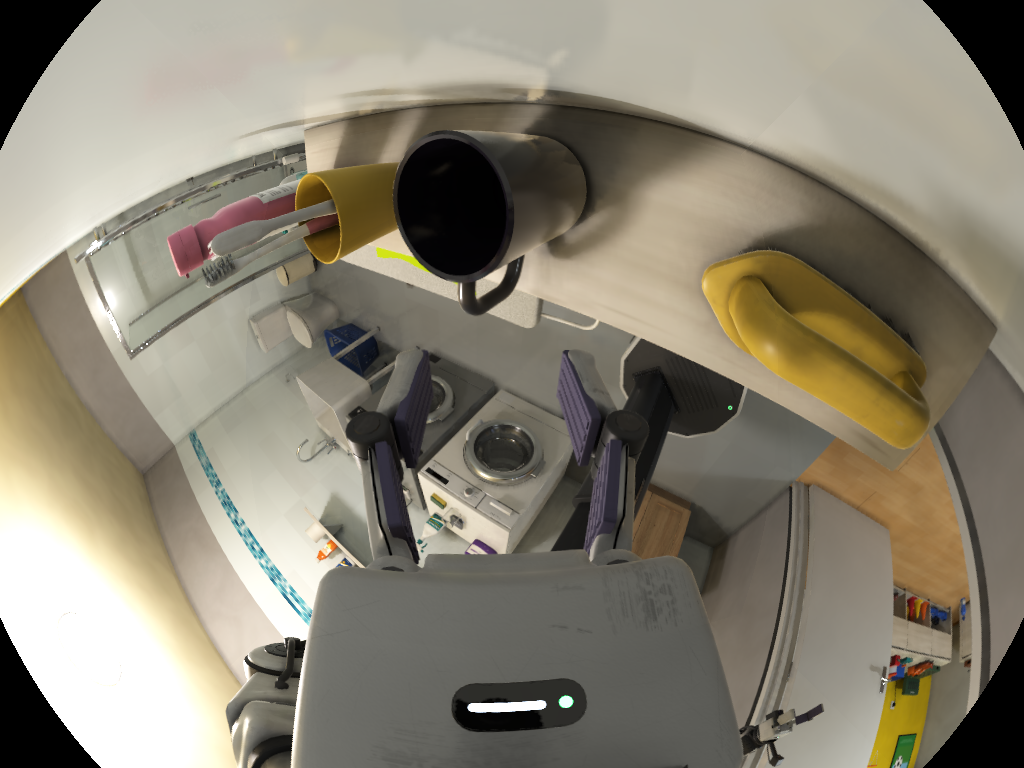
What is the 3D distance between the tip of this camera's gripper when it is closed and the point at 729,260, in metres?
0.137

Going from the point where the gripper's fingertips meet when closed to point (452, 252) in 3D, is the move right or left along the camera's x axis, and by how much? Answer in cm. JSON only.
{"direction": "left", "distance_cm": 2.9}

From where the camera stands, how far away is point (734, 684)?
0.833 m

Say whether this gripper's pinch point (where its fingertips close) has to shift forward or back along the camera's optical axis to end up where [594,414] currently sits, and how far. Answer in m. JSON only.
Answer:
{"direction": "back", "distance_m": 0.029}

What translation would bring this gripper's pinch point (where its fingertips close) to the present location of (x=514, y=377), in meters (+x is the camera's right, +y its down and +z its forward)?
(0.023, -0.044, 2.051)

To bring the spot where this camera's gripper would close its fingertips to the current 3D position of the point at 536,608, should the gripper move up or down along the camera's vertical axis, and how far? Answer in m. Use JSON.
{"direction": "down", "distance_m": 0.033}

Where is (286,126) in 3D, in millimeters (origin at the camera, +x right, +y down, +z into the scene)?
(-196, -224, 187)

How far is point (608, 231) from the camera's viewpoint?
20.3 cm

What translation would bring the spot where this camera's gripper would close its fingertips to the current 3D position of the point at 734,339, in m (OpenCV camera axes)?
(0.131, -0.027, 0.025)

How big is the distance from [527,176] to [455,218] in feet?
0.258

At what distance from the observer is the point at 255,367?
289.1 centimetres

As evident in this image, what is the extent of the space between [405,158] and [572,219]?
0.353 feet

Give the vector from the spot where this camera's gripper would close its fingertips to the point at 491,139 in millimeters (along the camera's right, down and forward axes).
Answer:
(-3, -113, -11)

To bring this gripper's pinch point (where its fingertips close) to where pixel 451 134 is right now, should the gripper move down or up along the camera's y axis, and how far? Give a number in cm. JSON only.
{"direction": "up", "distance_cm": 11.3}

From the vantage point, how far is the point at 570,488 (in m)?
2.412

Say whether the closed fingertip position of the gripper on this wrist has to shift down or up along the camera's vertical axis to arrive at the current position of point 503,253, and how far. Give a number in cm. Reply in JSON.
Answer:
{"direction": "up", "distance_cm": 6.1}

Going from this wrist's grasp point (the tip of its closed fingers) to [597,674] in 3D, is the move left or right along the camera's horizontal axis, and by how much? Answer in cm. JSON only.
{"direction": "right", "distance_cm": 1.9}

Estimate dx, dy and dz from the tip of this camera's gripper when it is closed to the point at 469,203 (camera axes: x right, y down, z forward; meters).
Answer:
(-0.022, -0.125, 0.071)

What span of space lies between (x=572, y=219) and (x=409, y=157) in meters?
0.106

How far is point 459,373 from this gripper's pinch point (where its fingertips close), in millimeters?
2250
